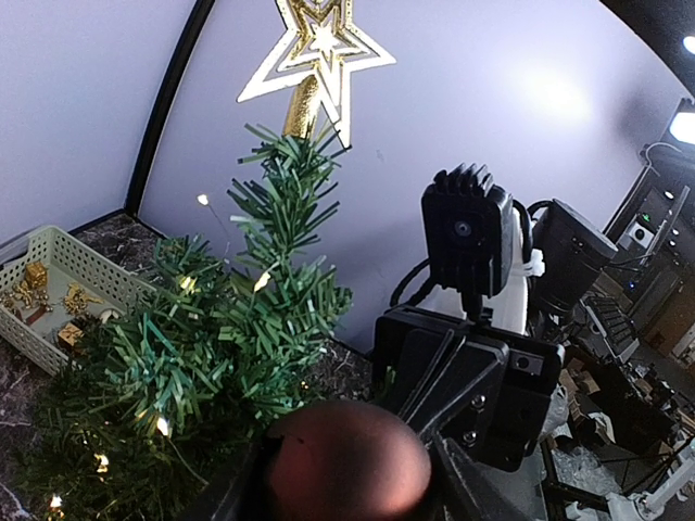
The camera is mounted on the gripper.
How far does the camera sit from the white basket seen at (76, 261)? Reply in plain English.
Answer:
The white basket seen at (76, 261) sits about 55.0 cm away.
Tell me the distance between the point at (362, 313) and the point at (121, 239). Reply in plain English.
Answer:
58.0 cm
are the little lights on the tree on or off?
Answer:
they're on
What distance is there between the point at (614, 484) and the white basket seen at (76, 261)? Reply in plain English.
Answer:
352.2 cm or so.
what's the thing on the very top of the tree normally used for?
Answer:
it's used as a decorative topper for a christmas tree.
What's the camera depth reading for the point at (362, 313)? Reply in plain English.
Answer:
That's 86.8 cm.
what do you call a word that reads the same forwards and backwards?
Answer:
it's called a palindrome.
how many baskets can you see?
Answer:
just one
